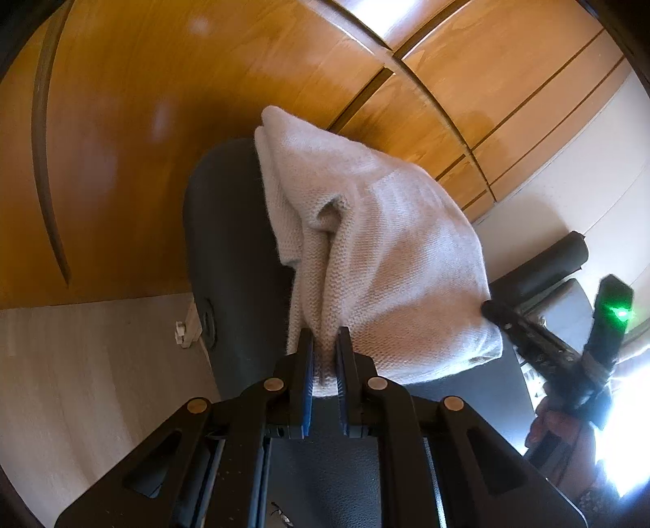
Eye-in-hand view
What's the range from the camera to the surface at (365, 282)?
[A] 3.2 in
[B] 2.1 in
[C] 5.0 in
C
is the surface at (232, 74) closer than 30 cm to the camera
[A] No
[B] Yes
B
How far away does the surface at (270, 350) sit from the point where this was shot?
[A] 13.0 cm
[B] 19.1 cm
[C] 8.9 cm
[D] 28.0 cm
A
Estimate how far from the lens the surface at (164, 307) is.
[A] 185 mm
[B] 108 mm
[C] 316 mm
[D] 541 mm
D
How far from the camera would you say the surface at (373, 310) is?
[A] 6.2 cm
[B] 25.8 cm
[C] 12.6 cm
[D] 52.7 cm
C
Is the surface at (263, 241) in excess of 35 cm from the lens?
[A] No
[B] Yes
A
